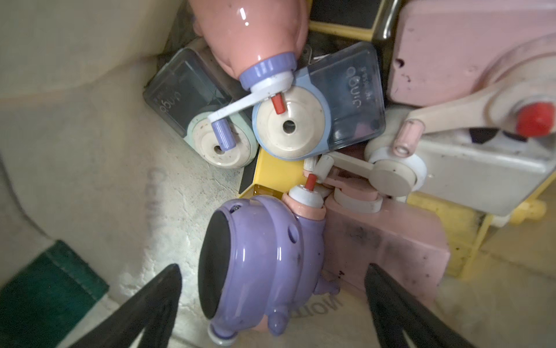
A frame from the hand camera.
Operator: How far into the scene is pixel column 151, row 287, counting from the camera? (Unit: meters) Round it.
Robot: 0.08 meters
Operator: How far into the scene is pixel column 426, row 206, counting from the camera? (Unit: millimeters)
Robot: 159 millimeters
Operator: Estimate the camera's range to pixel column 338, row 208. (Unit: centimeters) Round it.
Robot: 15 centimeters
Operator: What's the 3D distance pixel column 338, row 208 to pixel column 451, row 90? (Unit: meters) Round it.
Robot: 0.09 meters
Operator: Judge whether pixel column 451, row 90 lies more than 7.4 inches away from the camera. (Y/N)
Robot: N
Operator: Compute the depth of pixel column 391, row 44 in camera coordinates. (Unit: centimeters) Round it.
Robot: 12 centimeters
